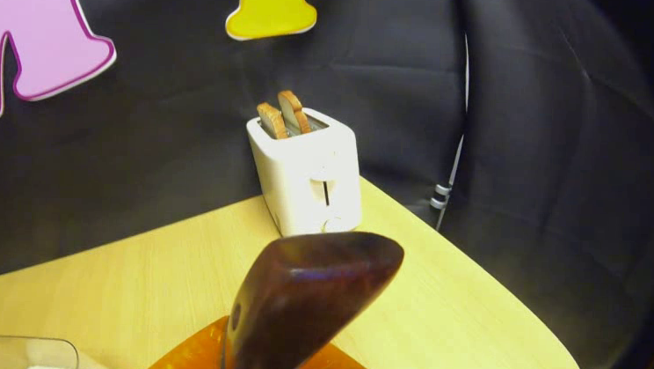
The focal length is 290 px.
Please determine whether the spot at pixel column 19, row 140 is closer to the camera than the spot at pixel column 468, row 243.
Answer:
Yes.
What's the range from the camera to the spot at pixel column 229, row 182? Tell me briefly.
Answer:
I'd estimate 20 inches.
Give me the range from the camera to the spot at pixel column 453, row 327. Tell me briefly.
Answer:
Approximately 10 inches.
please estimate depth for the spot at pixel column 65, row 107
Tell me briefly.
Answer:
10 inches or so.
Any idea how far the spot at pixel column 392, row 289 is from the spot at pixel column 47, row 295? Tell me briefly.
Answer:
approx 23 inches
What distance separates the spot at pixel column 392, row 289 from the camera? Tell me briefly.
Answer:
Looks like 13 inches.
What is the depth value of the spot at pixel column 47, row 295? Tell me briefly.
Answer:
Somewhere near 11 inches.
